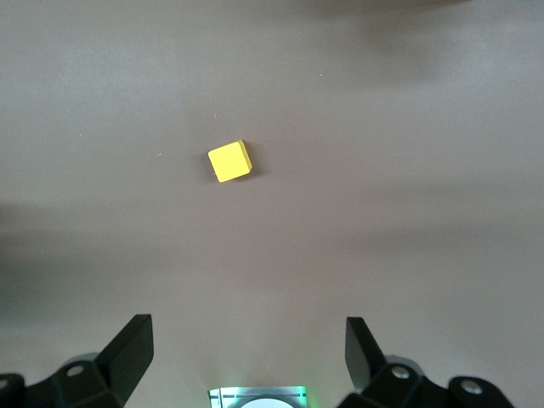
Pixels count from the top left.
Operator: Where's the block relative to you, gripper frame, all three ways?
Robot: left by 2.0 inches, up by 3.4 inches and forward by 13.3 inches
